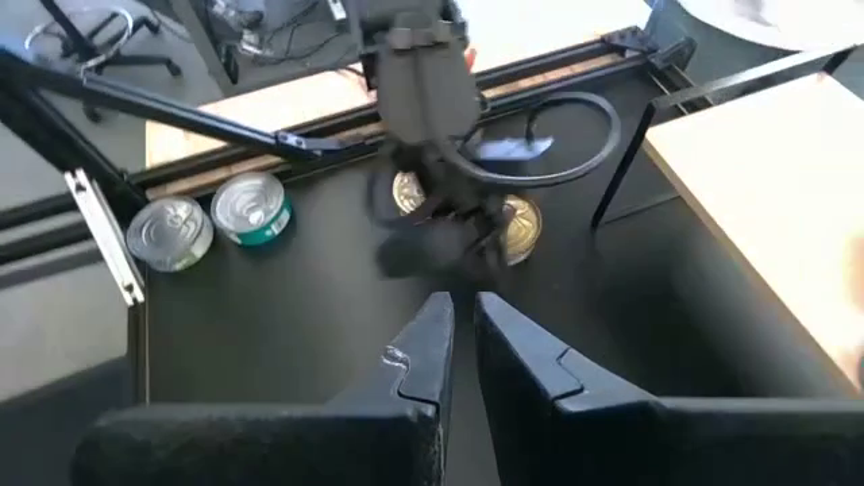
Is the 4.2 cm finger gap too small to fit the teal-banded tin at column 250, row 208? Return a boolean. true
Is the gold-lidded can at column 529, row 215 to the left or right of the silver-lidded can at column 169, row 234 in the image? right
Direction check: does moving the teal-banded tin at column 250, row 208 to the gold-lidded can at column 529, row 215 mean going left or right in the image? right
